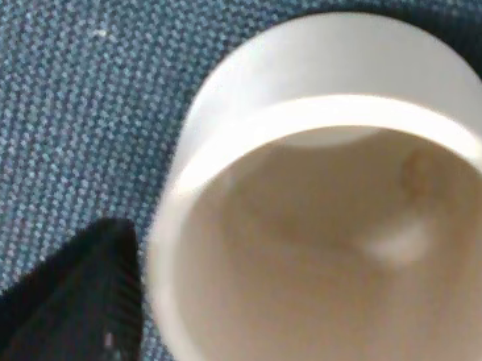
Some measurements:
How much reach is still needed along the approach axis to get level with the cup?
19 millimetres
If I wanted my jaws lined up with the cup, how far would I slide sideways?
left: 5 millimetres
